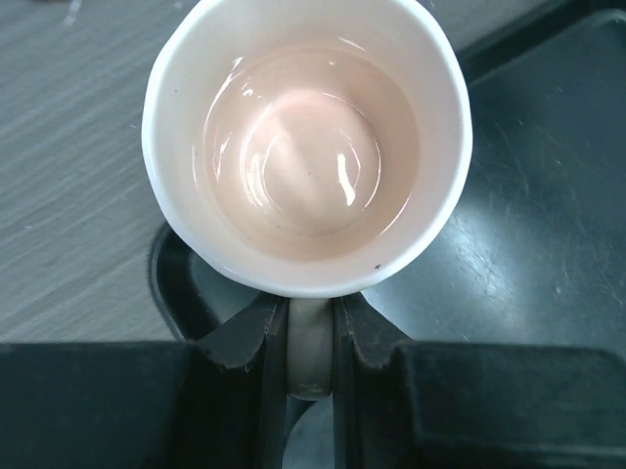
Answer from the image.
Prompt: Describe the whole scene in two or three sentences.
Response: A dark two-fingered gripper holds a pale, pinkish-white cup by its handle, seen from above. Below it is a dark, scratched tray on a grey wood-grain surface. Part of another round, greyish object shows at the bottom edge.

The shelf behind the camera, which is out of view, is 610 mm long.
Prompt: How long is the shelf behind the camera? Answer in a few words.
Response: 610 mm

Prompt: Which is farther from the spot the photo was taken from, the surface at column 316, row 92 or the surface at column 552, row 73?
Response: surface at column 552, row 73

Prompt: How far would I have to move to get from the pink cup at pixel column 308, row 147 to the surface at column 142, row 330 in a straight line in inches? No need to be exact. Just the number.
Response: 6

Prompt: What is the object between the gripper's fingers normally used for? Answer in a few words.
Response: Holding drinks

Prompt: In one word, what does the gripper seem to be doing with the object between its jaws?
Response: Holding

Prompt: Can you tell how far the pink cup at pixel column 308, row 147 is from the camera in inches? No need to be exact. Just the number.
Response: 5

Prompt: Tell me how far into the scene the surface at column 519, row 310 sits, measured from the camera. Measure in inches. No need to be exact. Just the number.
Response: 9

